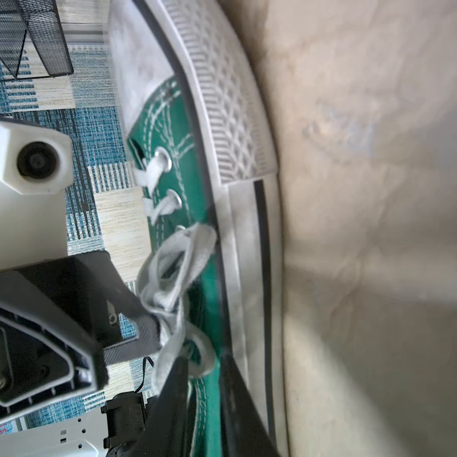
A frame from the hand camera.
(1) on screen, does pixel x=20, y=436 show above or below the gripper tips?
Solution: below
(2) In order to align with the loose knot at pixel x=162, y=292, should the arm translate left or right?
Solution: left
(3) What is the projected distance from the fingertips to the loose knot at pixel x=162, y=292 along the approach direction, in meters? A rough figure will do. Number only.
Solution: 0.02
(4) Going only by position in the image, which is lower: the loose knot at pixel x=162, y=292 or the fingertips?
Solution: the fingertips
